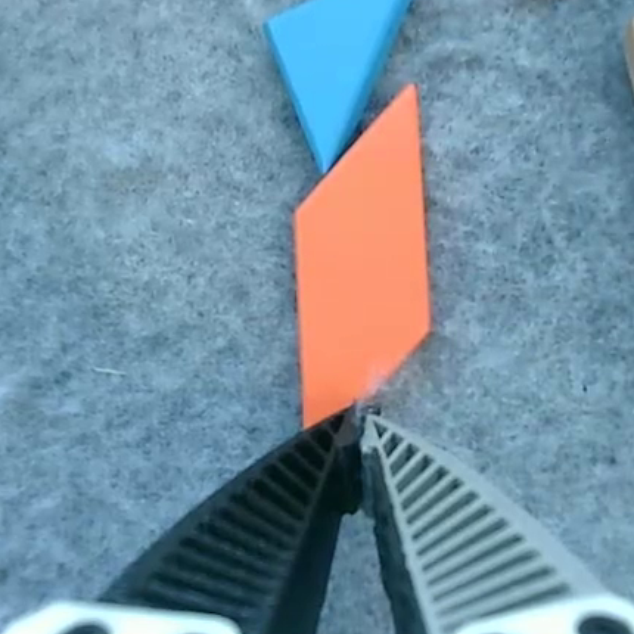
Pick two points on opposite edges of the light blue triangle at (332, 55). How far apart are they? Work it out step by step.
True span ≈ 2.5 cm
Edge pixels: (264, 26), (378, 76)
Apparent span = √((378 - 264)² + (76 - 26)²) = 124 px
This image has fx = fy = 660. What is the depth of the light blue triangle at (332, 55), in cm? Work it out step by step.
Depth = focal length × true span / apparent span = 660 × 2.5 / 124 = 13.3 cm
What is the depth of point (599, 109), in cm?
13.1
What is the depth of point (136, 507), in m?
0.135
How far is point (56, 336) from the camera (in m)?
0.139
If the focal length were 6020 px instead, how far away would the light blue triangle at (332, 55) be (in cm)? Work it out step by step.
Depth = focal length × true span / apparent span = 6020 × 2.5 / 124 = 121.4 cm
